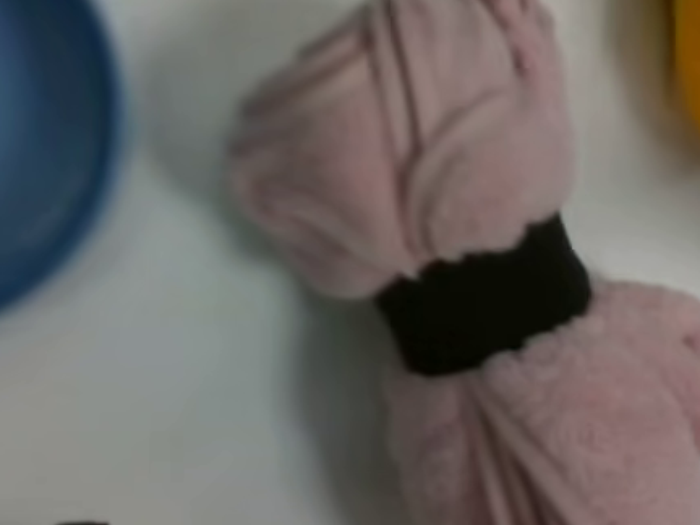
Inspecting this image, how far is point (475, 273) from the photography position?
0.234 meters

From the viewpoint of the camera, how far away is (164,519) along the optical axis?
0.937 ft

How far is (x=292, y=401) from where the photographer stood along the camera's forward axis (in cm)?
29.1

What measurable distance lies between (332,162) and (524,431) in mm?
76

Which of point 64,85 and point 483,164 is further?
point 64,85

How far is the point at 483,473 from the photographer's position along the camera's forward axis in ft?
0.759

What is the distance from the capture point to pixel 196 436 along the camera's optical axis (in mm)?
287

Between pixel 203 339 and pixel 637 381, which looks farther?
pixel 203 339

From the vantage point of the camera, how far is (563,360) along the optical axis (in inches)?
8.98

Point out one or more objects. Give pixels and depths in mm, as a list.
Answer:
- towel [488,352]: 235 mm

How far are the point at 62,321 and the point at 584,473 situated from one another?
15.0 cm

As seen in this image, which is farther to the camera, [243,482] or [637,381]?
[243,482]

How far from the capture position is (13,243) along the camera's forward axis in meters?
0.274

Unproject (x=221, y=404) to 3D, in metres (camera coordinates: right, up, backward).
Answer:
(-0.037, -0.041, -0.287)

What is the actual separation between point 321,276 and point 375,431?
69 mm

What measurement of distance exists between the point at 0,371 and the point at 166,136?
8.0 cm

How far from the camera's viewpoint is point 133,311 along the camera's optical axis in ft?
0.929

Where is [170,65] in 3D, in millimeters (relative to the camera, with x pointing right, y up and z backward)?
(-51, 56, -285)
